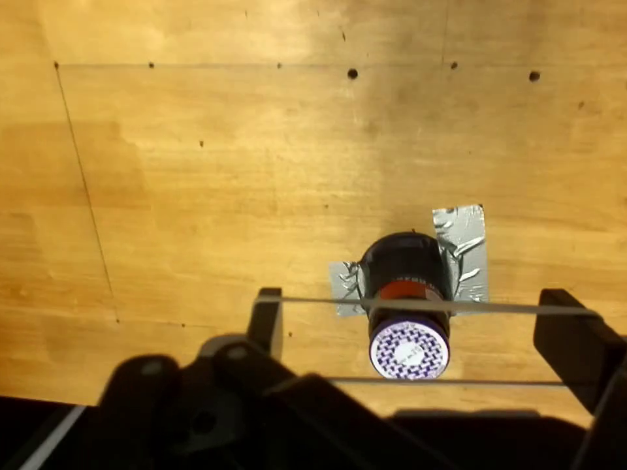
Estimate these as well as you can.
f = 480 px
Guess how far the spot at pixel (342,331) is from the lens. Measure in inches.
Around 22.1 inches.
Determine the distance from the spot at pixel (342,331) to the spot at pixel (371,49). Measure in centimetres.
~31.1 centimetres
